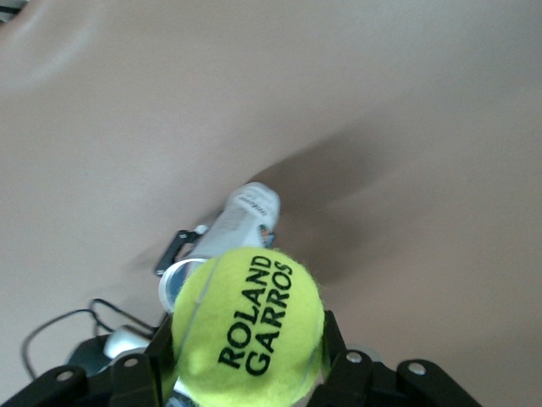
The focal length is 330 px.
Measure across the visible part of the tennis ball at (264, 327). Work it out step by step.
True span ≈ 5.7 cm
Opposite edges: (172, 327), (323, 327)
Span in pixels = 323 - 172 = 151 px
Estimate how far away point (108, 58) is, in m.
0.427
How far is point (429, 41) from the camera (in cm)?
35.6
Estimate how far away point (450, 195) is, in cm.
42.0
